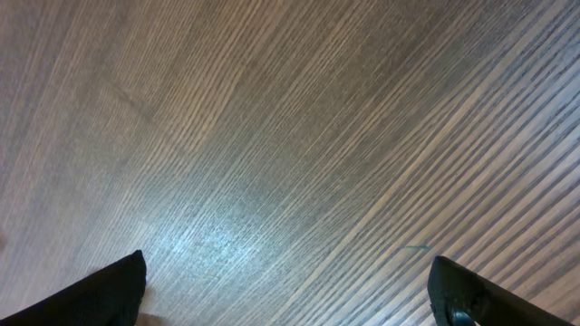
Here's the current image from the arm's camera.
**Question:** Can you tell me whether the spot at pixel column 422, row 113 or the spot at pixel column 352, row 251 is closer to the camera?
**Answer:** the spot at pixel column 422, row 113

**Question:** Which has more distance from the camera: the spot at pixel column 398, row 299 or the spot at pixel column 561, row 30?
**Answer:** the spot at pixel column 398, row 299

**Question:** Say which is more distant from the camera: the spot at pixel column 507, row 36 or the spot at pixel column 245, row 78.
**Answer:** the spot at pixel column 245, row 78

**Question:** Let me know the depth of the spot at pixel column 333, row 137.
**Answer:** 18.9 cm

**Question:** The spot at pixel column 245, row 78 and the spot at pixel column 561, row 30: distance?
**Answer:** 17.5 cm

